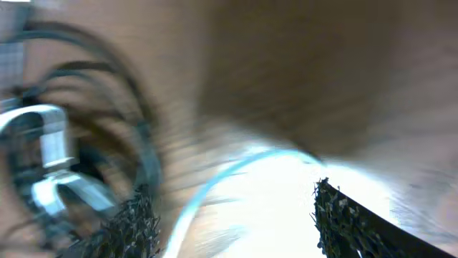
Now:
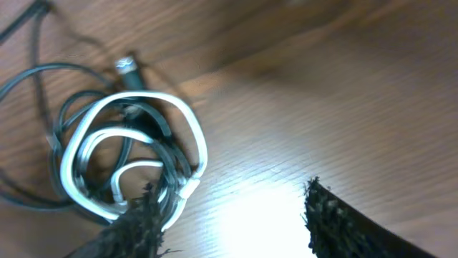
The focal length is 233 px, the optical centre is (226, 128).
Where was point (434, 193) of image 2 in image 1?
out of view
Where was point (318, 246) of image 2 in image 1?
on the gripper
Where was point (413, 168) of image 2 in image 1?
out of view
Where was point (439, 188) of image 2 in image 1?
out of view
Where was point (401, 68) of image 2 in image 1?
out of view
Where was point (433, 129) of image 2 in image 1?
out of view
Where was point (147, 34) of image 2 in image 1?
out of view
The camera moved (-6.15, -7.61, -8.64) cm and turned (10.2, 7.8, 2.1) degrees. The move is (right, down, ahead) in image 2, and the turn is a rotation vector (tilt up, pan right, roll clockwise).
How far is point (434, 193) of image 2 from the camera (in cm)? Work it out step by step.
Same point in image 1: out of view, so can't triangulate
Depth by eye ≈ 18.5 cm
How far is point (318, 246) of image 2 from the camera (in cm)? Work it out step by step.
Same point in image 1: it moves with the camera, so can't triangulate
Depth by eye ≈ 8.2 cm
